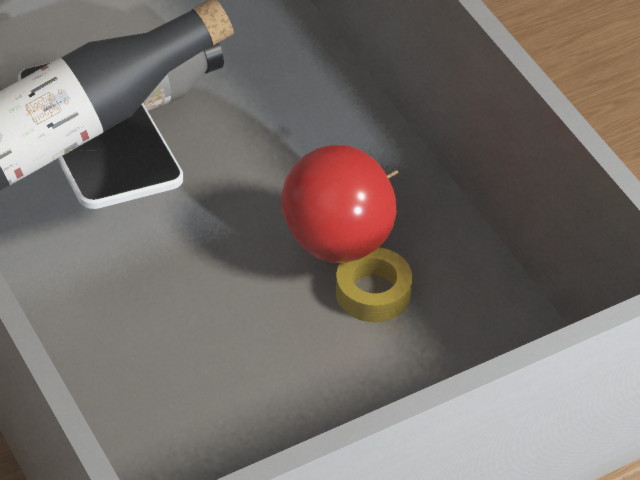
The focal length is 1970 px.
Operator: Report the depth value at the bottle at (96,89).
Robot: About 1.36 m
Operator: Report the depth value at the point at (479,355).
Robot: About 1.37 m
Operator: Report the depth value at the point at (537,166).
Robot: About 1.34 m
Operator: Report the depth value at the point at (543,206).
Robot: About 1.35 m
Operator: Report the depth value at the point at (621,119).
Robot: About 1.52 m
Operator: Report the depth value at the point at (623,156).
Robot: About 1.50 m
